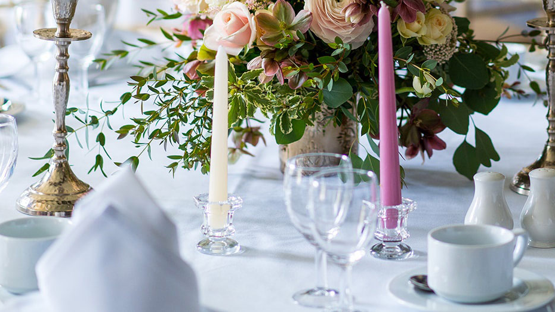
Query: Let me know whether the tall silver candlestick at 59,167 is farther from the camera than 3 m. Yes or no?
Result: No.
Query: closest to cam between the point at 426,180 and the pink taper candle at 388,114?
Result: pink taper candle at 388,114
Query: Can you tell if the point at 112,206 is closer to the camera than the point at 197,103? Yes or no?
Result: Yes.
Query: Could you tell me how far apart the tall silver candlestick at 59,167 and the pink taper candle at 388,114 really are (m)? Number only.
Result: 0.41
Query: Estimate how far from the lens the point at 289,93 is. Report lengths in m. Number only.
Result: 1.78
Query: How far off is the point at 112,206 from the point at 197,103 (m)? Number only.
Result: 0.37
